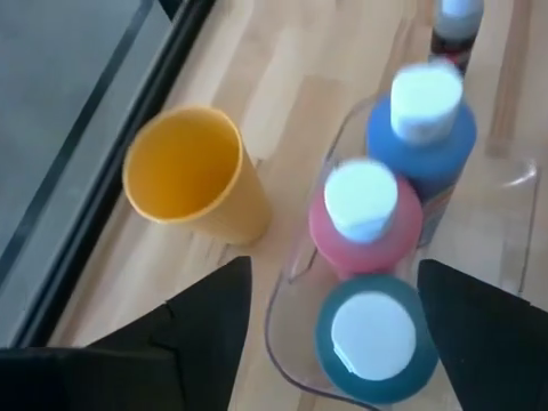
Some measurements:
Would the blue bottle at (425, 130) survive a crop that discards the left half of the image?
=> yes
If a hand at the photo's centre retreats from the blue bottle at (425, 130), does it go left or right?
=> left
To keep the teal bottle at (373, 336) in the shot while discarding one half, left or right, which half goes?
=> left
